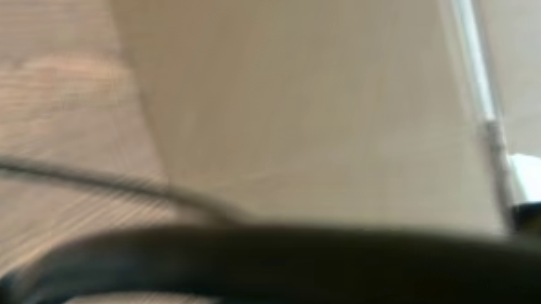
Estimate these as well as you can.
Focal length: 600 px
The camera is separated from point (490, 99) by 76.4 cm.
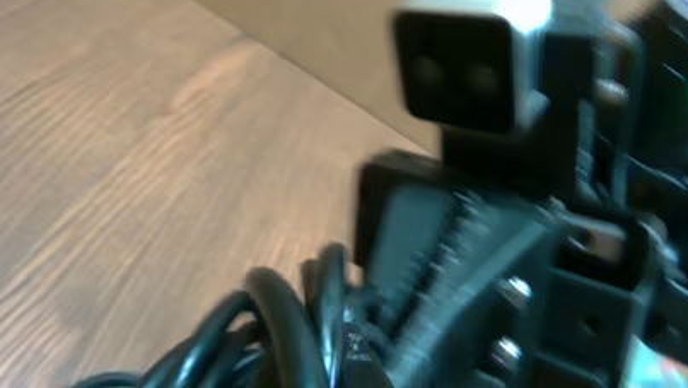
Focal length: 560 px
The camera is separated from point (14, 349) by 39.6 cm.
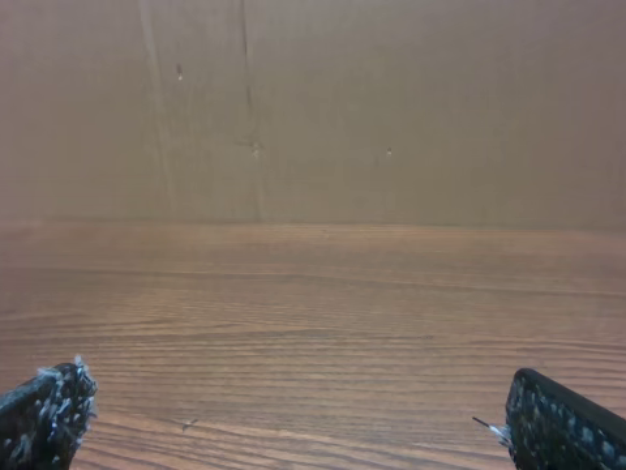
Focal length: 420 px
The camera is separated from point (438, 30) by 51.9 cm.
